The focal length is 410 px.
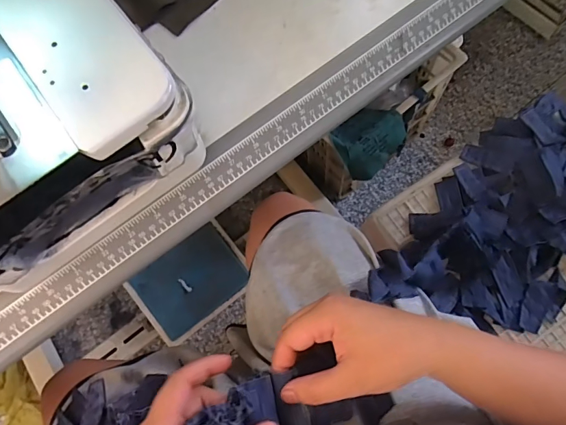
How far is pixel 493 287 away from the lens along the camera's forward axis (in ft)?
2.04

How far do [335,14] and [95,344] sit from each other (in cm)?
98.5

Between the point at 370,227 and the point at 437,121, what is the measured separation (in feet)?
1.87

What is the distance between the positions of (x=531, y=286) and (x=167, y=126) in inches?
24.48

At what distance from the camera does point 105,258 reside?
1.094 feet

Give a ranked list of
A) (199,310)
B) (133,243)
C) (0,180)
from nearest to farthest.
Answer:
1. (0,180)
2. (133,243)
3. (199,310)

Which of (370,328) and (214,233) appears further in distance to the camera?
(214,233)

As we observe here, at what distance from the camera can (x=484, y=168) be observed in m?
0.69

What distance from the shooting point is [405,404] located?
13.66 inches

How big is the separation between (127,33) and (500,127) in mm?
662

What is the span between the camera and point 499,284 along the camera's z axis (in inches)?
24.45

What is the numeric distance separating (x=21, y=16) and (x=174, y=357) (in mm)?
436

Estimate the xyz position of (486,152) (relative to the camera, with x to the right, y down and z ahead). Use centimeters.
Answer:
(34.8, -10.3, 69.7)

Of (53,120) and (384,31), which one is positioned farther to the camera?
(384,31)

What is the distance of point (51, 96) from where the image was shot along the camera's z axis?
0.781 ft

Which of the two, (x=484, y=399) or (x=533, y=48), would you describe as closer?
(x=484, y=399)

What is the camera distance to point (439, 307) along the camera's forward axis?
23.99 inches

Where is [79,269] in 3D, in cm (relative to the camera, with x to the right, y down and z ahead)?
(-16.5, 4.6, 33.0)

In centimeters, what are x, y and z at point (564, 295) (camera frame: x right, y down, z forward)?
(43.9, 13.0, 63.4)

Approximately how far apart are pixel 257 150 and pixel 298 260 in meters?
0.20

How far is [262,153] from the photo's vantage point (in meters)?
0.36

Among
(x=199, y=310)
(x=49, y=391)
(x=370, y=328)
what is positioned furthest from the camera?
(x=199, y=310)

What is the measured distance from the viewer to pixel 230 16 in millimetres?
384
